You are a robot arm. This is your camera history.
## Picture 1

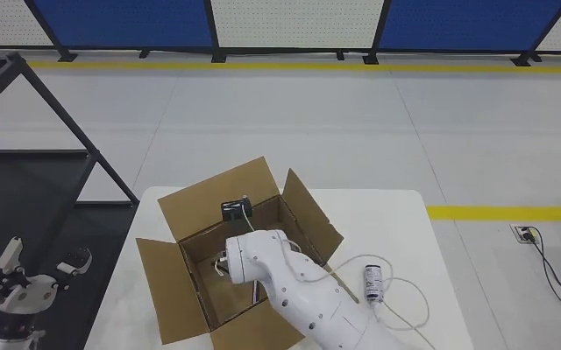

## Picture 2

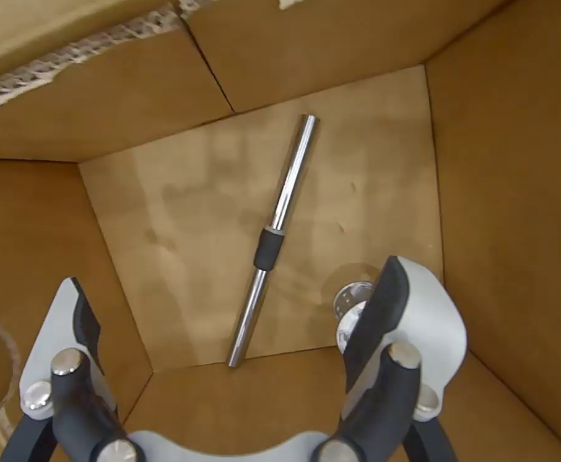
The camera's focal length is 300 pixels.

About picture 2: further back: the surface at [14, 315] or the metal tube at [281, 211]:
The metal tube at [281, 211].
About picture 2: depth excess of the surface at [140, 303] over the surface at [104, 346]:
4.8 centimeters.
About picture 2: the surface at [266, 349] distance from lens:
28.7 centimeters.
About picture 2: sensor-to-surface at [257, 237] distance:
26.6 centimeters.
